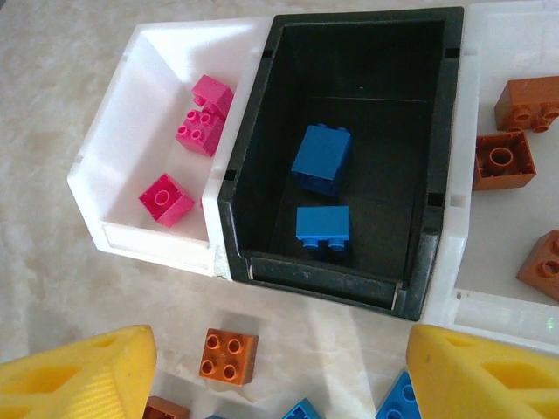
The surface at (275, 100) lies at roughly 23.3 cm from the camera.
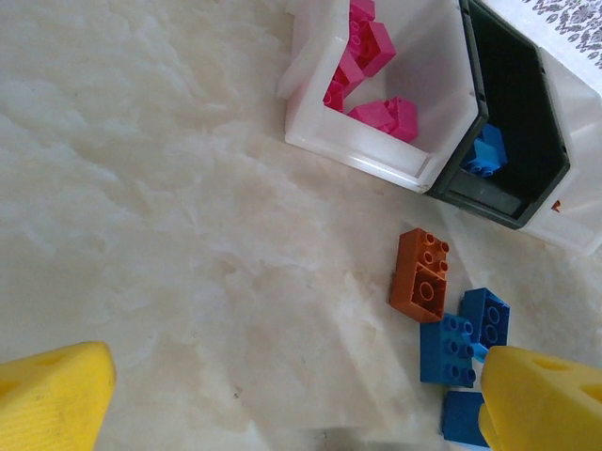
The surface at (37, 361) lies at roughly 7.9 cm from the camera.
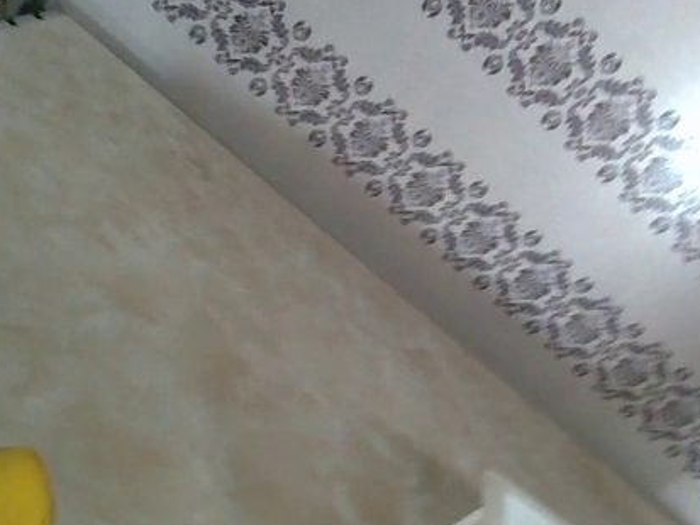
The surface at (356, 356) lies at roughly 44.7 cm from the camera.
